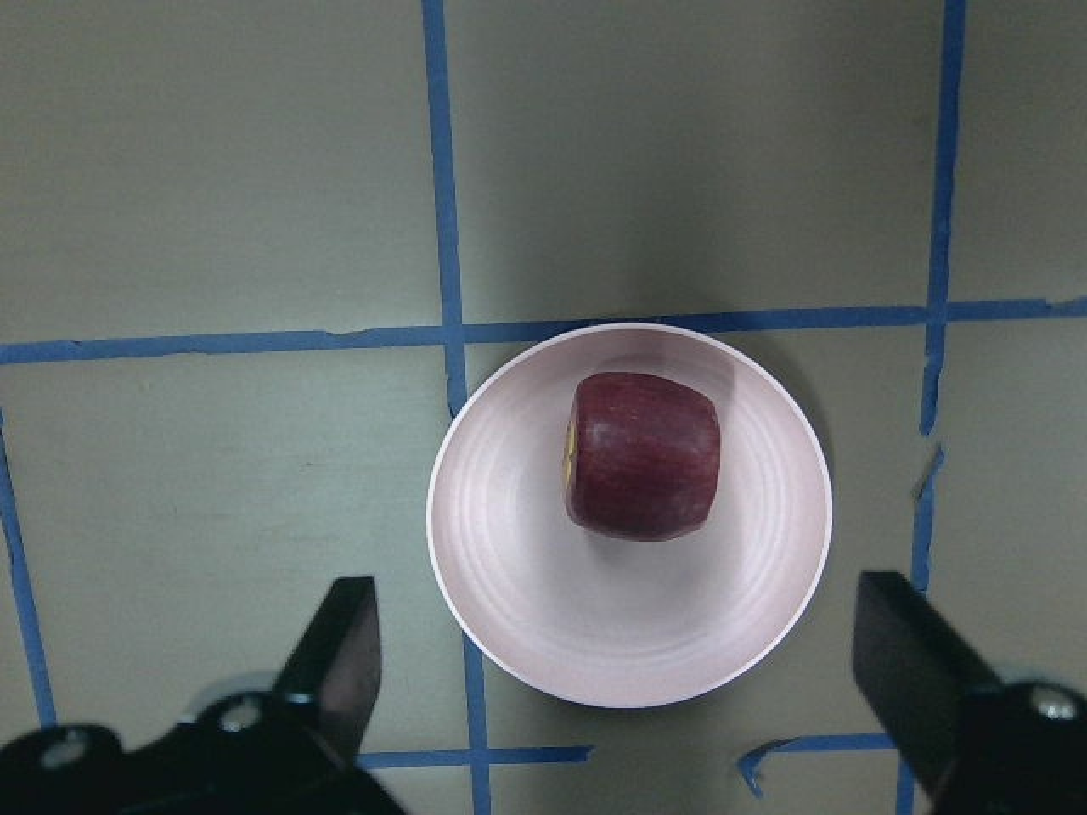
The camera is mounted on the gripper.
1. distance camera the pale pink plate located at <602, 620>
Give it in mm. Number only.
420
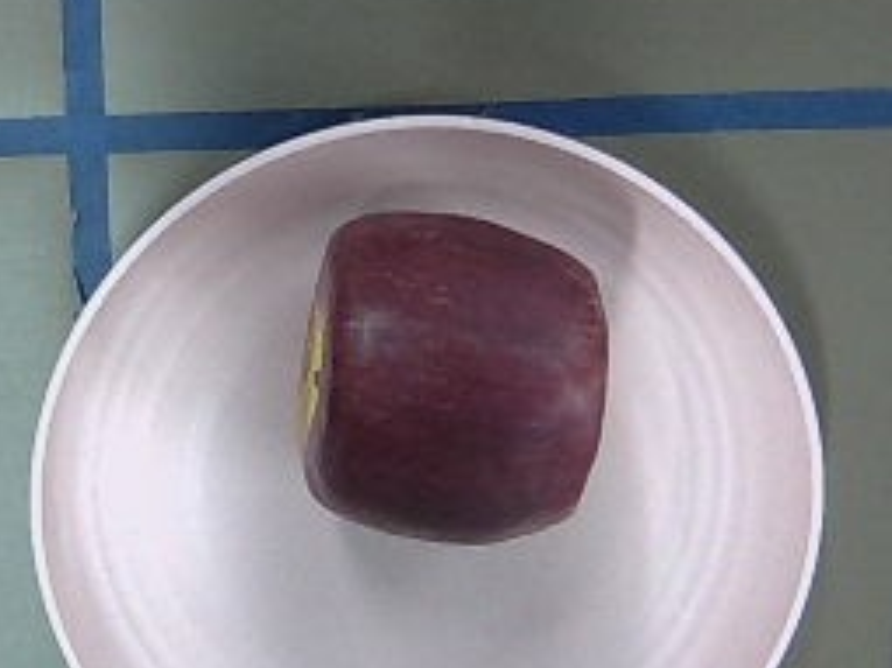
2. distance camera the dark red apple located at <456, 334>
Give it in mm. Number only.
349
